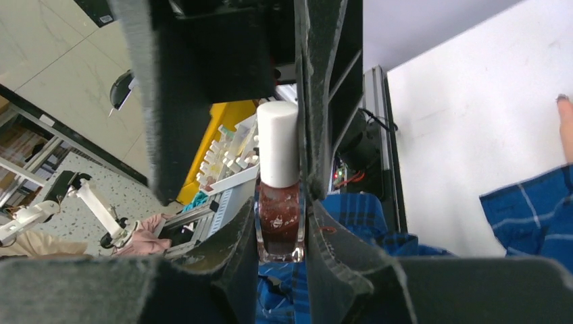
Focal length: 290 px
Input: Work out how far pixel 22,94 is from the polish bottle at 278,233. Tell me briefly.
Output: Just about 102.0 in.
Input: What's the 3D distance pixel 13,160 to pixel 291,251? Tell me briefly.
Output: ~106.1 in
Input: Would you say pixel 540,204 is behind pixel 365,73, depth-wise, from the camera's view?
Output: Nope
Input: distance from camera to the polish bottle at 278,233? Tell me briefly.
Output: 4.4 in from the camera.
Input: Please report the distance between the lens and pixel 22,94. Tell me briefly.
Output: It's 76.3 in away.
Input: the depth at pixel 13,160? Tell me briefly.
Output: Its depth is about 79.5 in.
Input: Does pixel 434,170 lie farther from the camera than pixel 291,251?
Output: Yep
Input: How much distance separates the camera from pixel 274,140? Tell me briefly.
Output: Looks like 4.1 in.
